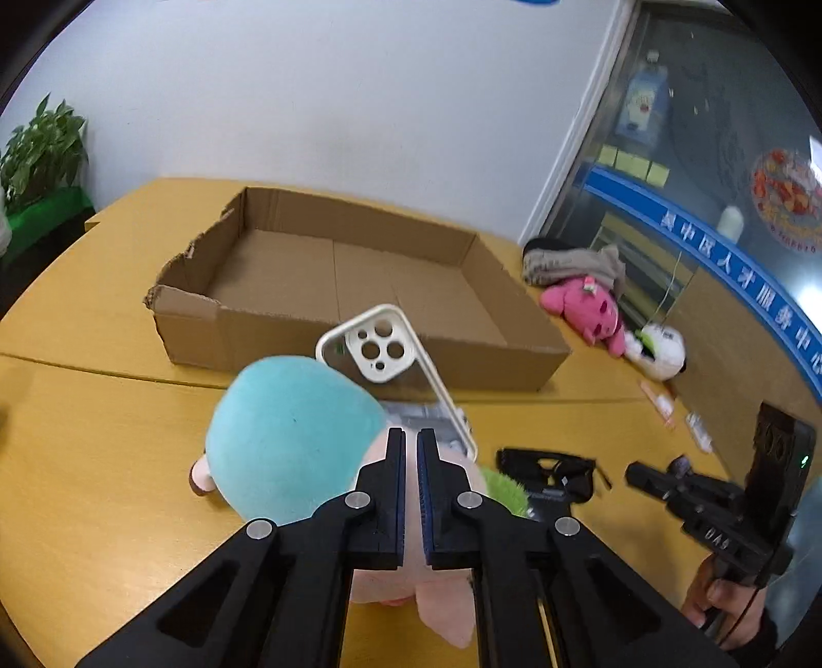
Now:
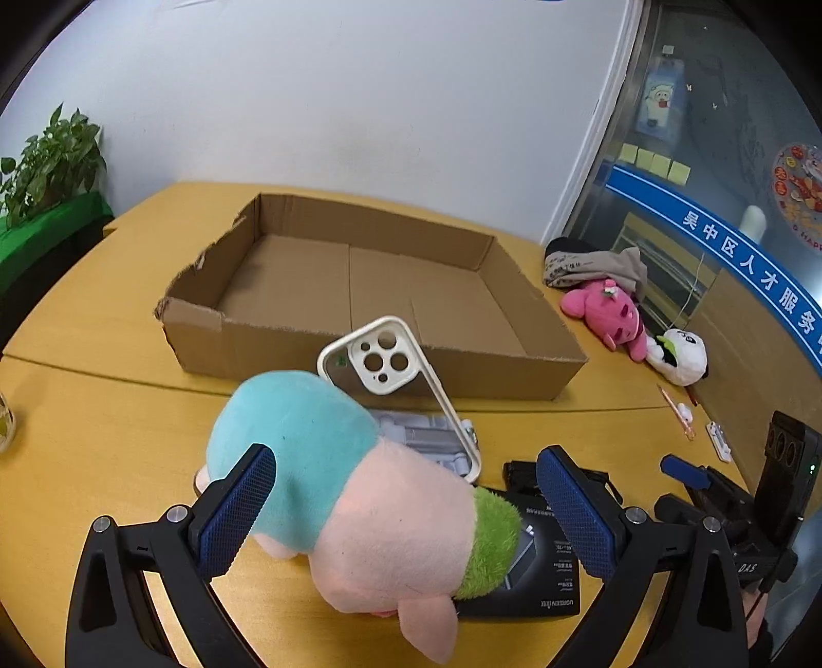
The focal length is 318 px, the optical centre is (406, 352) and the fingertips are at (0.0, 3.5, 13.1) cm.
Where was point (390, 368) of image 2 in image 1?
[386, 356]
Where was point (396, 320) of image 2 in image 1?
[392, 309]
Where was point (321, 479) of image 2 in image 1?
[335, 461]
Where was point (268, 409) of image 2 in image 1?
[275, 392]
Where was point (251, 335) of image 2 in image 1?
[247, 323]
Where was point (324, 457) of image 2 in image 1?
[337, 439]
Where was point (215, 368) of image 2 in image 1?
[206, 358]
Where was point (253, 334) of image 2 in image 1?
[250, 322]
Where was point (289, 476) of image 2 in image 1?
[302, 460]
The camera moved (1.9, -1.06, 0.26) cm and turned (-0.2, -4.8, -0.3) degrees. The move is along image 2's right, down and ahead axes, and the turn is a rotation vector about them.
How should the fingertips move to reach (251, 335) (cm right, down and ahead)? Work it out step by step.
In image 1: (247, 323)
Lens distortion: small
Corrected for the turn = (247, 323) rotated by (0.2, 4.8, 0.3) degrees = (279, 322)
Disparity in x = 279 − 251 = 28 px
Pixels from centre = 279 − 406 = -127 px
Depth = (focal length × move right − pixels from centre × move ahead) / disparity = (318 × 1.9 − (-127) × 0.26) / 28 = (604.2 − (-33.02)) / 28 = 637.22 / 28 = 22.8 cm
Right of the camera ≈ -12.1 cm
Down from the camera ≈ -1.3 cm
From the fingertips = (right, down, depth) − fingertips = (-12.1, -1.3, 22.8) − (0.0, 3.5, 13.1) = (-12.1, -4.8, 9.7) cm
Between the fingers? no
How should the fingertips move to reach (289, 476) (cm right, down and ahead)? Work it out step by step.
In image 1: (302, 460)
Lens distortion: too large to triangulate
Depth ≈ 13.3 cm
Right of the camera ≈ -5.4 cm
Down from the camera ≈ 5.8 cm
From the fingertips = (right, down, depth) − fingertips = (-5.4, 5.8, 13.3) − (0.0, 3.5, 13.1) = (-5.4, 2.3, 0.2) cm
Between the fingers? no
